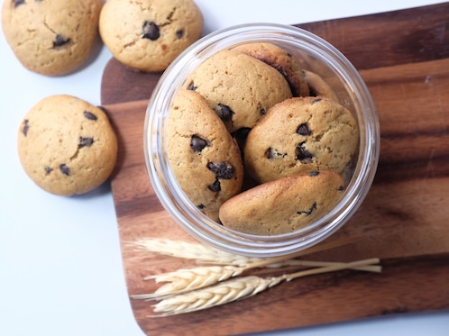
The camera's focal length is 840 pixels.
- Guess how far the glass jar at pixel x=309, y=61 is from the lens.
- 45 cm.
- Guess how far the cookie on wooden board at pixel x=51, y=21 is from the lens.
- 48 cm.
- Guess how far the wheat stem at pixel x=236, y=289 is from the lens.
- 48 cm.
